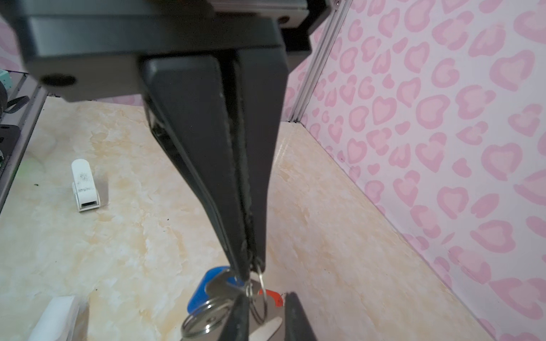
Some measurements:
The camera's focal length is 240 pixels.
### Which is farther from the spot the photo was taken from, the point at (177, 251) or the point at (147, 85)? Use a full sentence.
Between the point at (177, 251) and the point at (147, 85), the one lying at greater depth is the point at (177, 251).

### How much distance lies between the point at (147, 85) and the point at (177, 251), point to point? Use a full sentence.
Taking depth into account, the point at (147, 85) and the point at (177, 251) are 337 mm apart.

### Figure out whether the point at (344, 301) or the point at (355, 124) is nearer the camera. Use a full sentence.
In the comparison between the point at (355, 124) and the point at (344, 301), the closer to the camera is the point at (344, 301).

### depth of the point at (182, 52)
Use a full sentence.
The point at (182, 52) has a depth from the camera of 67 mm.

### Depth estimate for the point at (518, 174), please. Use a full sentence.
Measured from the camera, the point at (518, 174) is 444 mm away.

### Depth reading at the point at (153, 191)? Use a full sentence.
The point at (153, 191) lies at roughly 420 mm from the camera.

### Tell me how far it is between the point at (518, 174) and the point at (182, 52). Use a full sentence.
A string stretched from the point at (518, 174) to the point at (182, 52) would measure 600 mm.

